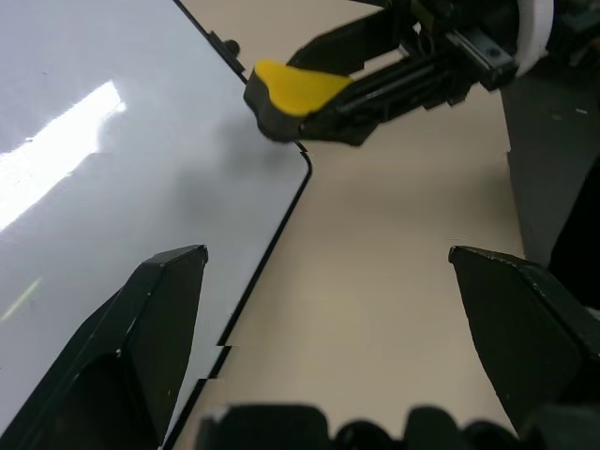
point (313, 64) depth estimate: 18 centimetres.
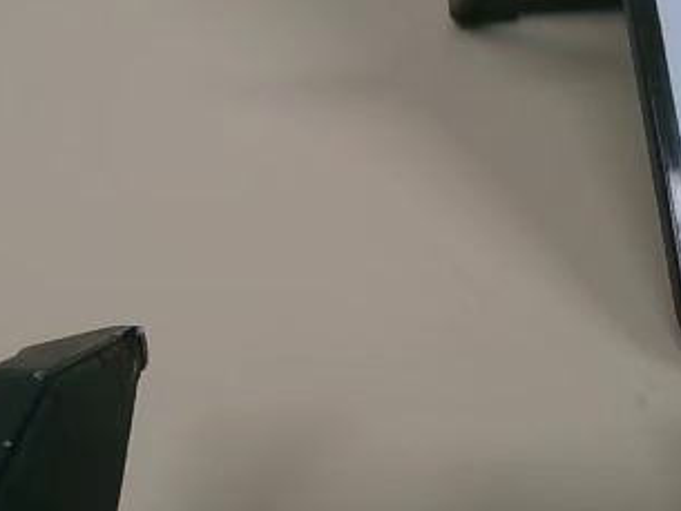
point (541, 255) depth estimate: 17 centimetres.
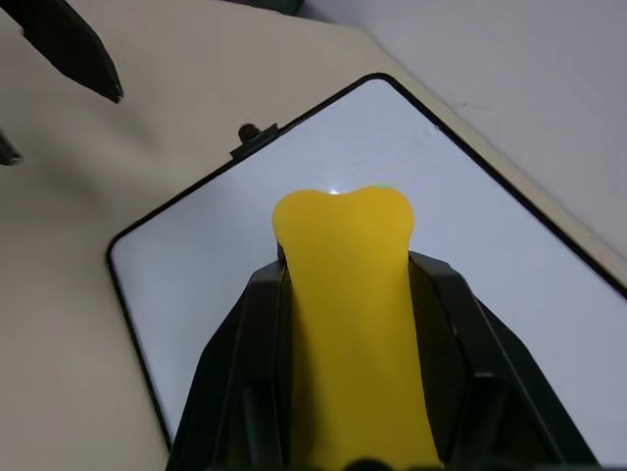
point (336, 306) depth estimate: 9 centimetres.
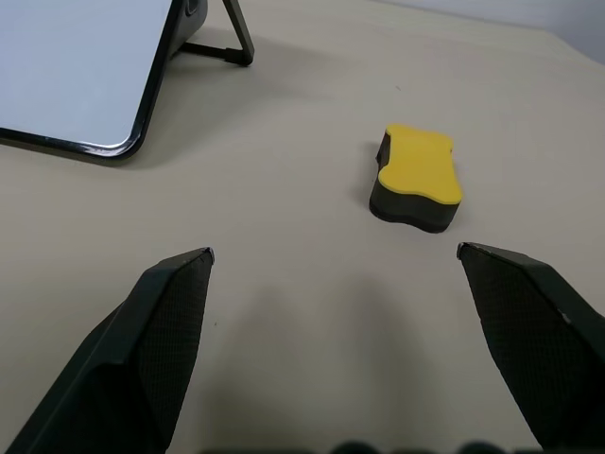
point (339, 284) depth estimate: 15 centimetres.
